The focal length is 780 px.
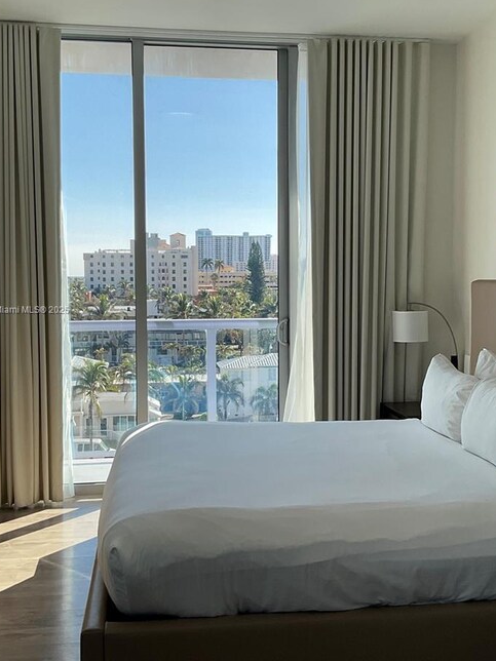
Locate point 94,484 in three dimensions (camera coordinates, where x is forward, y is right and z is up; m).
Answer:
(5.03, -0.98, -0.99)

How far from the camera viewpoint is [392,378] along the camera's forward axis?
16.5ft

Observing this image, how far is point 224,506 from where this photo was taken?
268 centimetres

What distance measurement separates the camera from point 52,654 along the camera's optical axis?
2.96 m

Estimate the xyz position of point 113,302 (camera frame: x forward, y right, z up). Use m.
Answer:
(5.03, -0.86, 0.18)

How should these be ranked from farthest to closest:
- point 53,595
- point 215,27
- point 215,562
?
point 215,27 > point 53,595 > point 215,562

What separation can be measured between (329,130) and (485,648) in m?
3.29

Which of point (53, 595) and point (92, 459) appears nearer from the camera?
point (53, 595)

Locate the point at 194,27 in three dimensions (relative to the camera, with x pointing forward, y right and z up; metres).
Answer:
(4.68, -0.32, 1.84)

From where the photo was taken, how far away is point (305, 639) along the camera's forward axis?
250cm

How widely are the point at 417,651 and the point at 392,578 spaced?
0.25 metres

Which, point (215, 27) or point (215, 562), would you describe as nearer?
point (215, 562)

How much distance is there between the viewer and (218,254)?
5119 mm

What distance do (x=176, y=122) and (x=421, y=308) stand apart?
2.00 metres

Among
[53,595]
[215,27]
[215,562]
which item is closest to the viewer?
[215,562]

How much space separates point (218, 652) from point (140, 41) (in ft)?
12.3

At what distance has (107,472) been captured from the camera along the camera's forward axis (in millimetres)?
5112

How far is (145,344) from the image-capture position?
5.05 m

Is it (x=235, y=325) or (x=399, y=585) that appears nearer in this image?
(x=399, y=585)

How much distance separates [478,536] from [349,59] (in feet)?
10.8

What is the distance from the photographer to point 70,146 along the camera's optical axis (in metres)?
4.92

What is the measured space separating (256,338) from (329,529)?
8.83 ft

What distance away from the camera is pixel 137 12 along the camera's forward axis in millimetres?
4402
